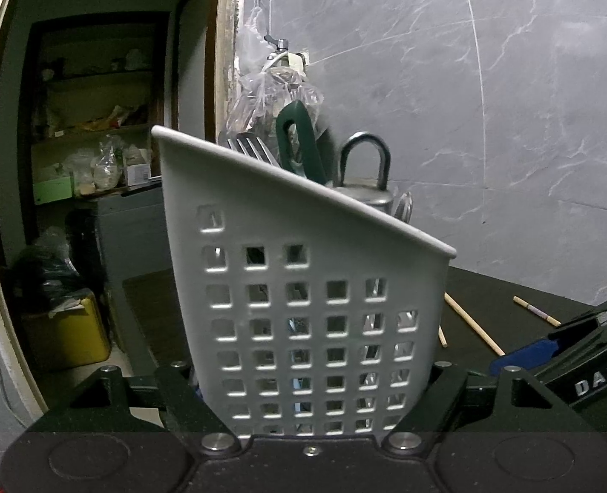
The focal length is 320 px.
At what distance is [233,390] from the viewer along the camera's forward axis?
0.095 metres

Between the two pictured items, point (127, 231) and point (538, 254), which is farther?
point (127, 231)

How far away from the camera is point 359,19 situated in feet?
1.872

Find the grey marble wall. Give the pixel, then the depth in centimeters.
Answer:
[499, 85], 39.1 centimeters

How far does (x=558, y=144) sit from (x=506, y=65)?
15.1cm

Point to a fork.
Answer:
[250,147]

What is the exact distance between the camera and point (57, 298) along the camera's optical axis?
1.215 meters

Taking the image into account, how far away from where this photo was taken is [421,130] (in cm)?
53.2

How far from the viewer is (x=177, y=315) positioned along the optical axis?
1.205 feet

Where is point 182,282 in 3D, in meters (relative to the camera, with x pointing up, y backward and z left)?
(-0.010, -0.085, 0.034)

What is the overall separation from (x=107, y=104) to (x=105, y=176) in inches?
18.36

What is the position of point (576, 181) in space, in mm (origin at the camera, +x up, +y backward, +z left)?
(106, -327, -393)

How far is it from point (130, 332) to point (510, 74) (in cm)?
135.7

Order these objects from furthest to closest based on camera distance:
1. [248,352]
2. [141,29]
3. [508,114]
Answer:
[141,29] → [508,114] → [248,352]

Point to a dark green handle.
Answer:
(302, 141)

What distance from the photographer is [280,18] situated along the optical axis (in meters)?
0.772

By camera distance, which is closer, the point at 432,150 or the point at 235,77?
the point at 432,150

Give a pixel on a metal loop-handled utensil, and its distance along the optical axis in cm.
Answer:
(366, 166), 65.5 cm

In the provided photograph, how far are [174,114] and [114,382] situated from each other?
1982 mm

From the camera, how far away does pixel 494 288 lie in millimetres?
419

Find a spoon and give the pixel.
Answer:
(404, 206)

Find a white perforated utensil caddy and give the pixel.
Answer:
(308, 277)

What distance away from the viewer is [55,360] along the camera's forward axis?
3.957 feet
